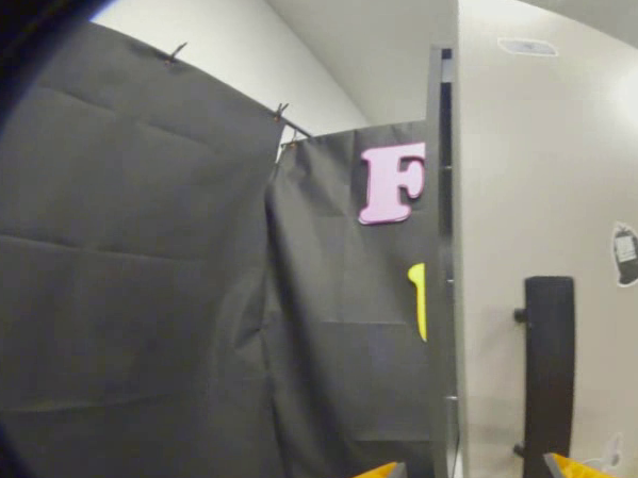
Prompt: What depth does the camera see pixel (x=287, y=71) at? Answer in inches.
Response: Approx. 80.7 in.

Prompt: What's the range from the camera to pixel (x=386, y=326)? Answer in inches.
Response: Approx. 36.1 in.

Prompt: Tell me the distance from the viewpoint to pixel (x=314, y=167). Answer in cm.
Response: Approx. 127.0 cm.

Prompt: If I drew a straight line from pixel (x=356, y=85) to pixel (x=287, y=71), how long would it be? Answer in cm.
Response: Approx. 85.4 cm.

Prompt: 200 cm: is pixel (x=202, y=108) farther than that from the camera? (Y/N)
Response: N.

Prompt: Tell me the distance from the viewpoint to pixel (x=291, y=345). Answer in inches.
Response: Approx. 39.6 in.

